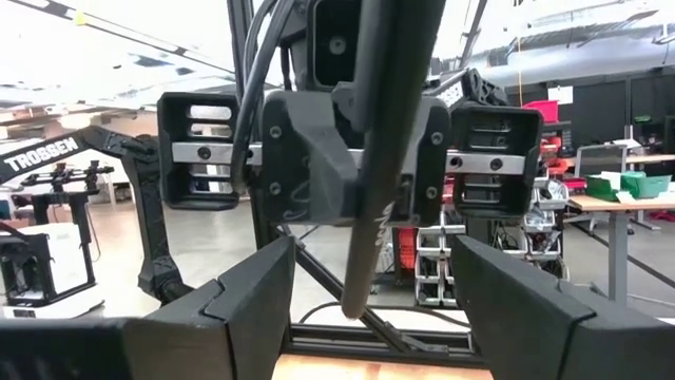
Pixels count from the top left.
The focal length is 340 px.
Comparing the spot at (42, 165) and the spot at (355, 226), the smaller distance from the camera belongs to the spot at (355, 226).
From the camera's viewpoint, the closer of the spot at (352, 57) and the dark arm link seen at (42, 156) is the spot at (352, 57).
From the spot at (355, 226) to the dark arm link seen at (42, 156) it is 65.4 centimeters.
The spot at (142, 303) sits 301.0 centimeters from the camera.
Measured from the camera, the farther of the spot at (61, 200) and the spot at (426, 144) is the spot at (61, 200).
